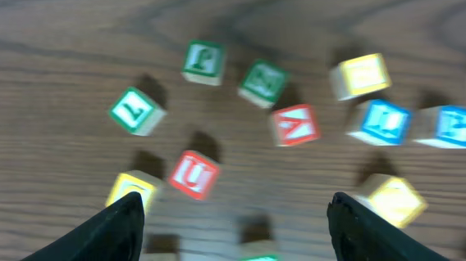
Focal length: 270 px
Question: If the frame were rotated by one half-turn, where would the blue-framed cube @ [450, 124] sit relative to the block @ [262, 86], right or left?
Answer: left

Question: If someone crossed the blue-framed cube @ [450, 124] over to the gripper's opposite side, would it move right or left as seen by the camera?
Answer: left

